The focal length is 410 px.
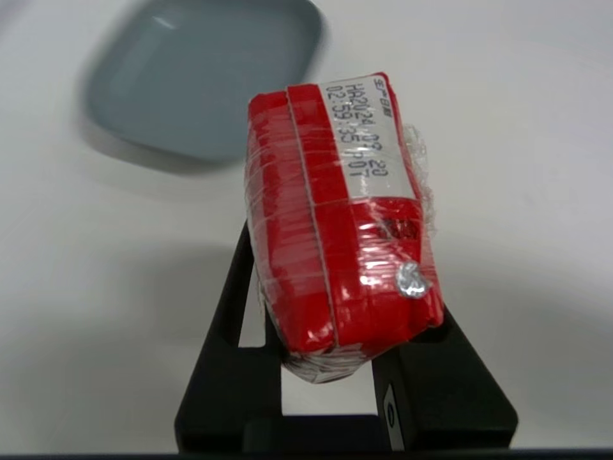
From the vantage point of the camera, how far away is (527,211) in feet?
0.718

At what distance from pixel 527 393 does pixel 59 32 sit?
39.3cm

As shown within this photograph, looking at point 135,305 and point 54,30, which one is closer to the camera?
point 135,305

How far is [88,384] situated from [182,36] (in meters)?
0.238

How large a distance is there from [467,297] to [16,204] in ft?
0.870

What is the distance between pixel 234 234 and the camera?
226mm

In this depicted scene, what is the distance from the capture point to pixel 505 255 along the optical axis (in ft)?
0.686

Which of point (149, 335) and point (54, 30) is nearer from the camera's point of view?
point (149, 335)

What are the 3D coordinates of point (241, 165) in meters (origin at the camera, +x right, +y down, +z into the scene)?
(-0.039, -0.039, 0.247)

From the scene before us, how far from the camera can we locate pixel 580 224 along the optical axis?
0.214 metres

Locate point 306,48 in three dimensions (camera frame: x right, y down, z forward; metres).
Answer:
(0.000, -0.123, 0.281)

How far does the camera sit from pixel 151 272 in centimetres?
21.9

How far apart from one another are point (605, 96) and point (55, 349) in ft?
1.106

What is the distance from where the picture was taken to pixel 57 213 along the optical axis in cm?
24.0

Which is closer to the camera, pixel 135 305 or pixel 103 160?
pixel 135 305

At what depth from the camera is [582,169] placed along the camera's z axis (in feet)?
0.746

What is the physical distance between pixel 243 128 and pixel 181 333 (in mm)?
128

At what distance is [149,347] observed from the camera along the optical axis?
0.659ft

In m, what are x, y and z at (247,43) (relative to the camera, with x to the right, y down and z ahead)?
(-0.042, -0.131, 0.288)

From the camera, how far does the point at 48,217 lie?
9.44 inches

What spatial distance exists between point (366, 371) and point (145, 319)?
113mm

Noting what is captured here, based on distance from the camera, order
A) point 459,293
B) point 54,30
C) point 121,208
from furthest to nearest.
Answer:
point 54,30 → point 121,208 → point 459,293

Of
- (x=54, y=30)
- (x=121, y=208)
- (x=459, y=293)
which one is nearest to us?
(x=459, y=293)
